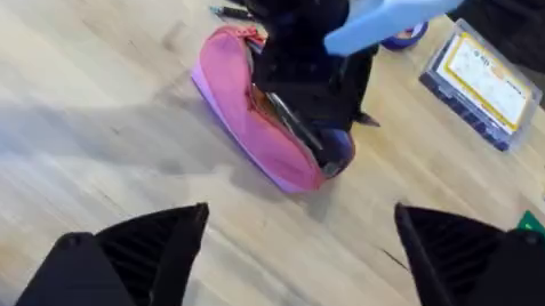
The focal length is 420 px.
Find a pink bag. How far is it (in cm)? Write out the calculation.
Location: (275, 149)
Edges: (207, 41), (327, 177)
Size in pixels = sqrt((327 - 207)**2 + (177 - 41)**2) = 181 px
Physical size ~ 21.9 cm
Distance from the camera = focal length * physical size / size in pixels = 420 * 21.9 / 181 = 50.8 cm
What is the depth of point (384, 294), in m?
0.55
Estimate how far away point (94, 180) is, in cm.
45.9
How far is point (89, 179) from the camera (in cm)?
45.8
